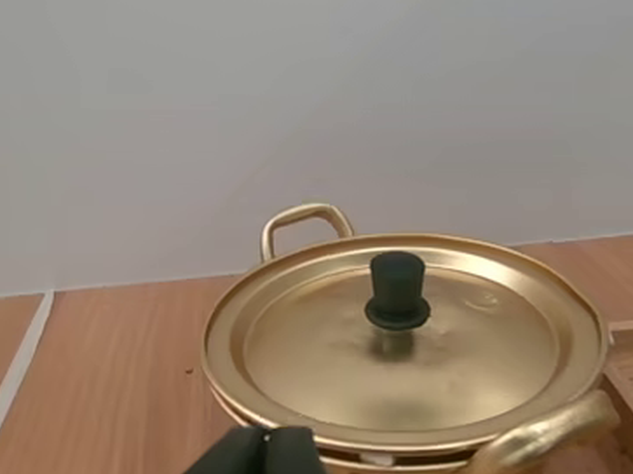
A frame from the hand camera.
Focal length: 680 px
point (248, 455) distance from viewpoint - 10.1 cm
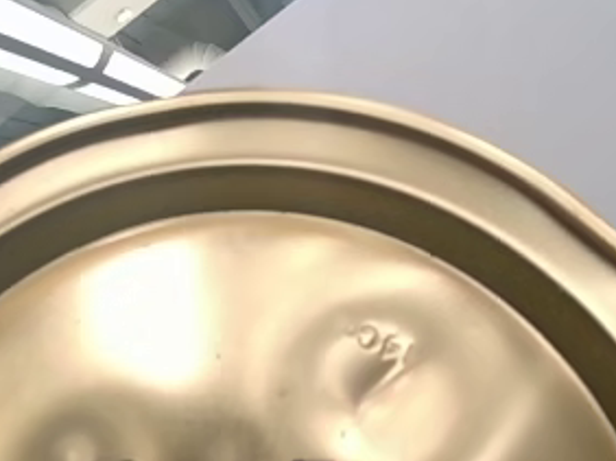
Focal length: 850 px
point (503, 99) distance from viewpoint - 29.5 cm
